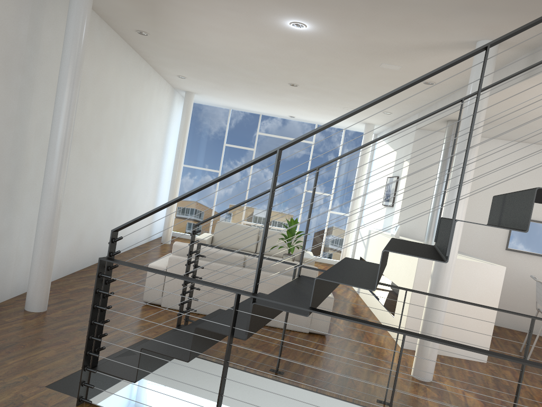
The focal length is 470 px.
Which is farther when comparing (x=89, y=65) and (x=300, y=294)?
(x=89, y=65)

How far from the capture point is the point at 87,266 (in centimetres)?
497

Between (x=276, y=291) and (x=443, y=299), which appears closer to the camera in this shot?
(x=276, y=291)

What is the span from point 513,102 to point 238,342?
2.94 m

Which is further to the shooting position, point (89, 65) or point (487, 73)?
point (89, 65)

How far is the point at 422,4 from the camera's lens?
283 centimetres

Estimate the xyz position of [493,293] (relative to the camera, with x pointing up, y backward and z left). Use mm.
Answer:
(-665, -4003, -1899)

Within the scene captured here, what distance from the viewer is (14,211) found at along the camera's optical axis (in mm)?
3384

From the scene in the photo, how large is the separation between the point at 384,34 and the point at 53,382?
3084 mm

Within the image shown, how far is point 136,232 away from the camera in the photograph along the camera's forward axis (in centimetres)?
660

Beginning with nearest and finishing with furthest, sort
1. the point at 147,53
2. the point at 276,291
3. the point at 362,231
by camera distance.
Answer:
the point at 276,291
the point at 147,53
the point at 362,231

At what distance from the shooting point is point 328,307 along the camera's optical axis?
3.96m

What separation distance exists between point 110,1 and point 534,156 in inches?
190

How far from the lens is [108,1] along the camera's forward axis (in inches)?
148

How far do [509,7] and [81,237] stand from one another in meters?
4.07

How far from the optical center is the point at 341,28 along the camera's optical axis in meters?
3.47

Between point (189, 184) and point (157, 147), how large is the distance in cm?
161

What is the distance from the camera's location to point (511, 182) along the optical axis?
220 inches

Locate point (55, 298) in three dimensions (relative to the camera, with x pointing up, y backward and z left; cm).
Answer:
(-66, -374, 172)

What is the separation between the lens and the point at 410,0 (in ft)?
9.18

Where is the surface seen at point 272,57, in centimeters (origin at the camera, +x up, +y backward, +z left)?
(153, -455, -1)

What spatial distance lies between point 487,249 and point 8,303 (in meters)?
5.06

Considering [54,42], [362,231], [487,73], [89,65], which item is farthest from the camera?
[362,231]
